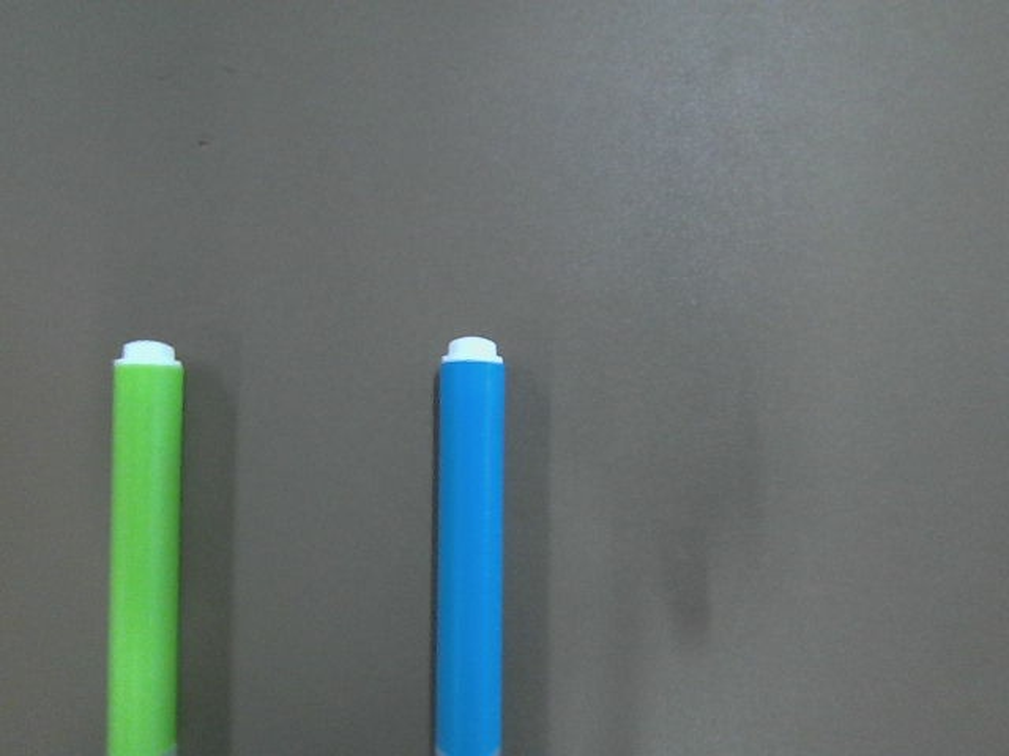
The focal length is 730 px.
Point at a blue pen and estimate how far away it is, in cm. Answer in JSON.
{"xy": [470, 424], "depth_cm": 17.5}
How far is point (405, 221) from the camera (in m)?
0.19
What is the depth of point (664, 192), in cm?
19.3
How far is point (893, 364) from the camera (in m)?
0.19
